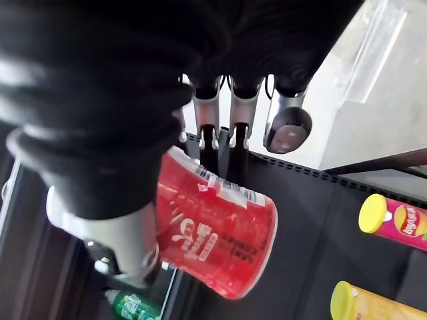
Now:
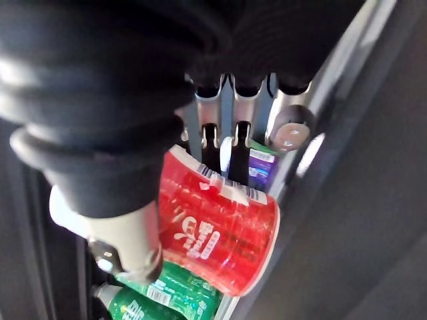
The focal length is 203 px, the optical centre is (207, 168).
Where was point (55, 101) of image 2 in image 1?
on the gripper
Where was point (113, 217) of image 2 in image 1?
on the gripper
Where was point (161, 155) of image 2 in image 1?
on the gripper
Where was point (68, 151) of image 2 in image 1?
on the gripper
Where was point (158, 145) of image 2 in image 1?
on the gripper
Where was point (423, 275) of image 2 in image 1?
out of view
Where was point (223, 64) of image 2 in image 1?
on the gripper
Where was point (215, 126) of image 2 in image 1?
on the gripper
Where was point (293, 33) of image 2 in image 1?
on the gripper
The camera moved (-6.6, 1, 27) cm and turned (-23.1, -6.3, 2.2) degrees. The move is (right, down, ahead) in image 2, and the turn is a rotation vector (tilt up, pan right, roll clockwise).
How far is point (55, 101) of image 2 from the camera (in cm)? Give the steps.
Match in image 1: it moves with the camera, so can't triangulate
Depth by eye ≈ 4.5 cm
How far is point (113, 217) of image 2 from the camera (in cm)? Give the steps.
Match in image 1: it moves with the camera, so can't triangulate
Depth by eye ≈ 7.1 cm
